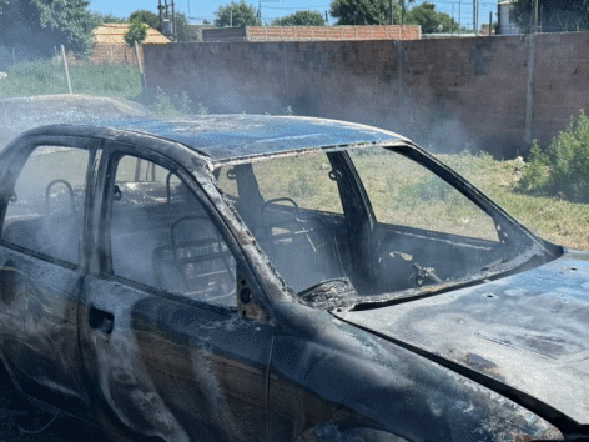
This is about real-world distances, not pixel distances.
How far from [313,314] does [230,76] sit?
21040 mm

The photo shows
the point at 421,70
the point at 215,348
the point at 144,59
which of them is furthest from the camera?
the point at 144,59

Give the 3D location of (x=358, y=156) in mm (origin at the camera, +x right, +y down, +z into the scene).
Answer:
(358, -350, 4873)

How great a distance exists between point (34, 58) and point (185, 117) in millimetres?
46121

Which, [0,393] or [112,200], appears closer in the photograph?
[112,200]

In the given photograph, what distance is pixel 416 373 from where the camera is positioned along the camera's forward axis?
2788 millimetres

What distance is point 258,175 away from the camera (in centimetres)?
483

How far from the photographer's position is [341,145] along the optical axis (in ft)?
13.0

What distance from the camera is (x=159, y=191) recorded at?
15.8 ft

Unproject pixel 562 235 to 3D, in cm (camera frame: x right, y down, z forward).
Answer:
(281, 14, 898)

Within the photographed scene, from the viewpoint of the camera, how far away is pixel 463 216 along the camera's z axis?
5367 mm

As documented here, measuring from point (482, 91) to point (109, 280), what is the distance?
1343 centimetres

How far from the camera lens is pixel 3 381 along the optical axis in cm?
506

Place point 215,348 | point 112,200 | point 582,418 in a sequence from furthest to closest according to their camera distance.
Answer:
point 112,200 > point 215,348 > point 582,418

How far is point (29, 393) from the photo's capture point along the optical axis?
458cm

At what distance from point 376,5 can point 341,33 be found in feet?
63.9

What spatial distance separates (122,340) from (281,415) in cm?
91

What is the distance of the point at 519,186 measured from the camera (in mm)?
12257

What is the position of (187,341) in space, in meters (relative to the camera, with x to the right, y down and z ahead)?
(-0.40, 0.47, 3.43)

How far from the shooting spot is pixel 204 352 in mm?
3364

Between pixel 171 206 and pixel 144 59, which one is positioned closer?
pixel 171 206

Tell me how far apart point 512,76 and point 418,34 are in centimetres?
3634

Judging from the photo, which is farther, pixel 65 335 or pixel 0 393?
pixel 0 393
